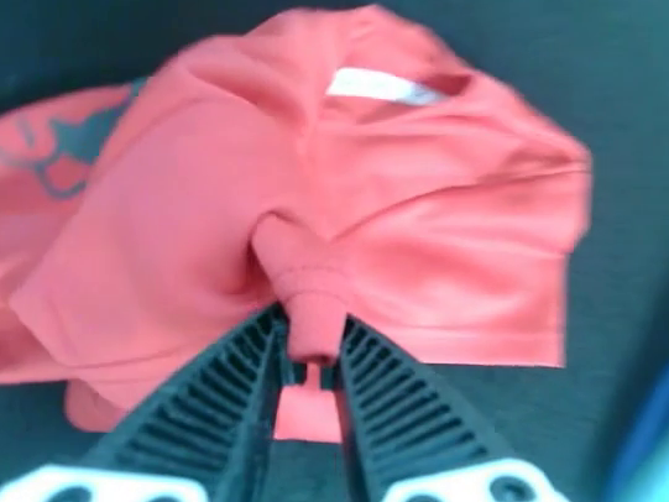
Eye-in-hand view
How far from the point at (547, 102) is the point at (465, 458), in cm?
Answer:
about 22.3 centimetres
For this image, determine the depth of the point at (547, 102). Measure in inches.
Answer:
about 10.4 inches
